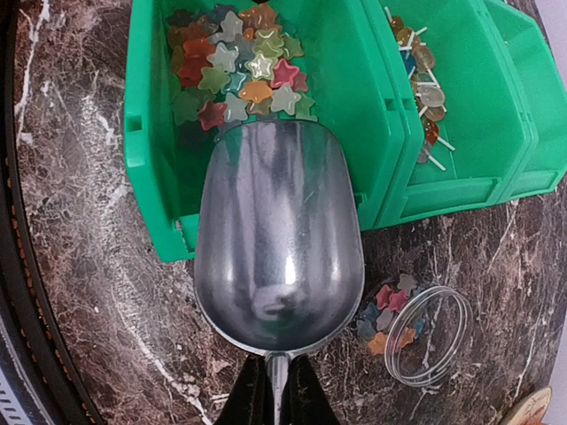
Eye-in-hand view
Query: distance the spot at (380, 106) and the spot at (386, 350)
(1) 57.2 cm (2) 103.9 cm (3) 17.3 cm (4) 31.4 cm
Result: 3
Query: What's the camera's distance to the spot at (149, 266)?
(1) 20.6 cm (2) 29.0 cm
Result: 1
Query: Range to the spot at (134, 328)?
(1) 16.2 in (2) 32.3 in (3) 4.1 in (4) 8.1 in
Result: 4
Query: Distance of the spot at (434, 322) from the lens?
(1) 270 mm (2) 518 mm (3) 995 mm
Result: 1
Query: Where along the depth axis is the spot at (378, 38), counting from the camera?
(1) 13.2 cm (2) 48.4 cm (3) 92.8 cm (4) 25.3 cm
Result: 1
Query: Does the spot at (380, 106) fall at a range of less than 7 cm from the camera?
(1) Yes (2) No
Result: 2
